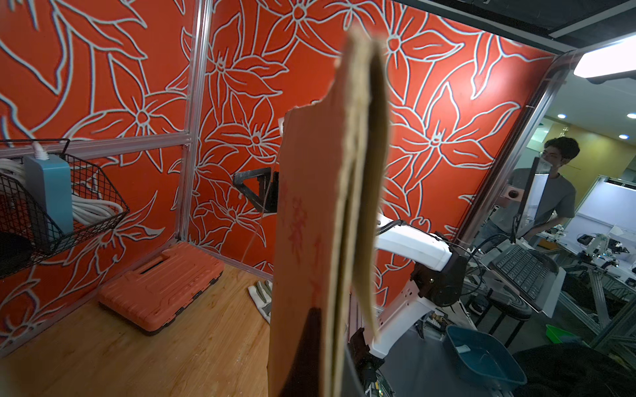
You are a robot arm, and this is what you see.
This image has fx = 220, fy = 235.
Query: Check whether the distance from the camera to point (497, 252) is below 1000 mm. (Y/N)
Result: Y
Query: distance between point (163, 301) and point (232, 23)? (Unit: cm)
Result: approximately 79.1 cm
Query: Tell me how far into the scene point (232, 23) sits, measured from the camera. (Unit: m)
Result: approximately 0.701 m
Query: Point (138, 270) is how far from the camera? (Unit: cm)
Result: approximately 66.9 cm
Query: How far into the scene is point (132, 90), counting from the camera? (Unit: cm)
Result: approximately 57.0 cm
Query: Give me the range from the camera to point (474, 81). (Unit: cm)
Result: approximately 64.3 cm
